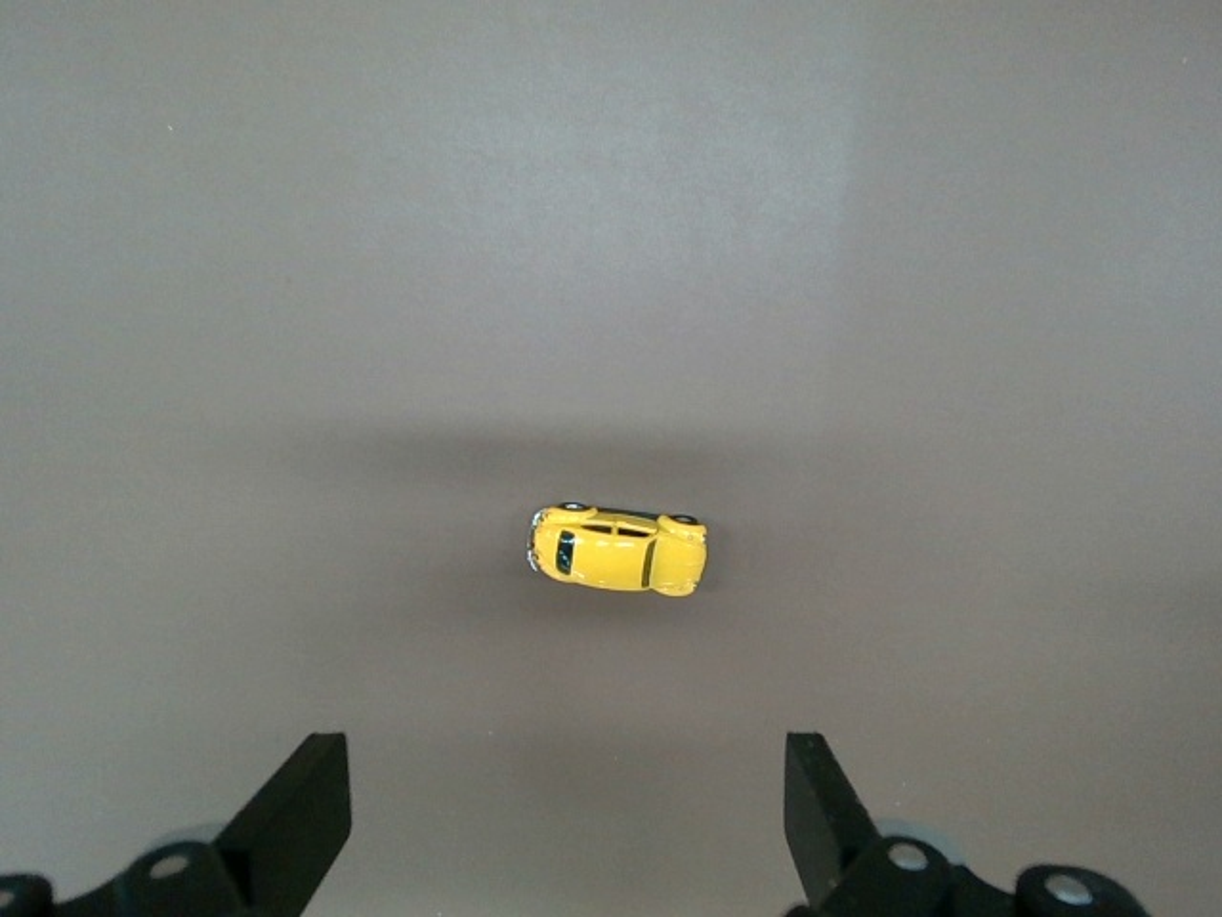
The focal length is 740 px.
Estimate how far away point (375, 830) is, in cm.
50.6
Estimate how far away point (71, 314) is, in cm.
43.0
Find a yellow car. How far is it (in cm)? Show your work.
Position in the image: (604, 549)
Edges: (529, 538), (705, 559)
Apparent span = sqrt((705 - 529)^2 + (559 - 538)^2) = 177 px
True span: about 10.8 cm
Distance = focal length * true span / apparent span = 740 * 10.8 / 177 = 45.2 cm
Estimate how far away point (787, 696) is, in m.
0.495
